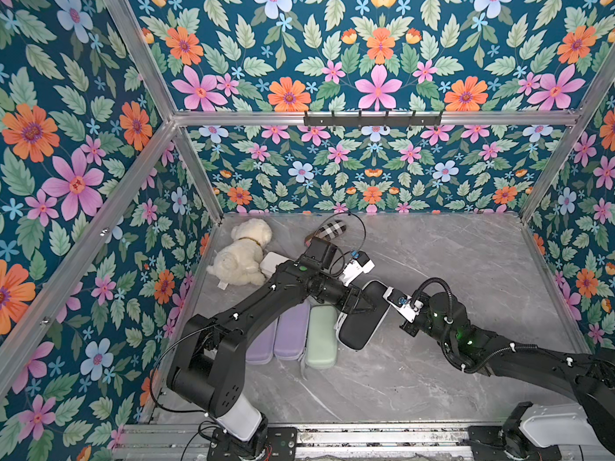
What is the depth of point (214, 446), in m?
0.749
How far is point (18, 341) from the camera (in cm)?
51.1
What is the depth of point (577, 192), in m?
0.993
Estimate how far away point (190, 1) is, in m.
0.735
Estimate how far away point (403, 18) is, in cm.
76.6
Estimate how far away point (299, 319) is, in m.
0.917
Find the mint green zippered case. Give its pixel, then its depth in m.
(321, 351), 0.865 m
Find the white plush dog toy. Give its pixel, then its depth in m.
(240, 261), 0.989 m
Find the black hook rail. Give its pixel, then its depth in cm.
(333, 122), 94.1 cm
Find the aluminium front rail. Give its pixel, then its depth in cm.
(141, 444), 76.7 cm
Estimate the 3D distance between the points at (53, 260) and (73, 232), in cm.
6.9
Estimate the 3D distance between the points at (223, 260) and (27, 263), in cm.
43.5
